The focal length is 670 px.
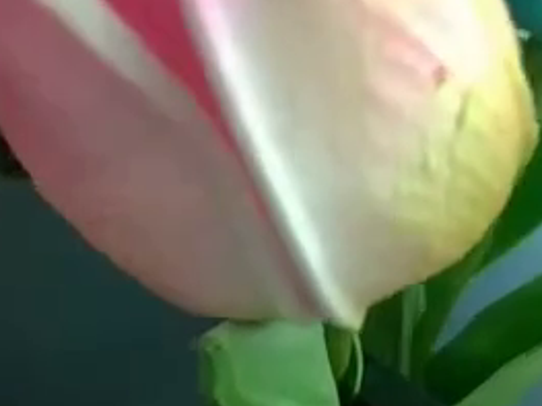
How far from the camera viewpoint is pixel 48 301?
0.38m

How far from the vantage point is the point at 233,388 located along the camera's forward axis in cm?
7.8

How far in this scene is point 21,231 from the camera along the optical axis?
408mm

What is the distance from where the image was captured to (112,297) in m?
0.39

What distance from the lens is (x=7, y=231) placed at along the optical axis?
0.41 m

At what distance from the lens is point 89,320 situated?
1.239ft

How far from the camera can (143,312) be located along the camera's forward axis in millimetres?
391

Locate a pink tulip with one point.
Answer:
[283,116]
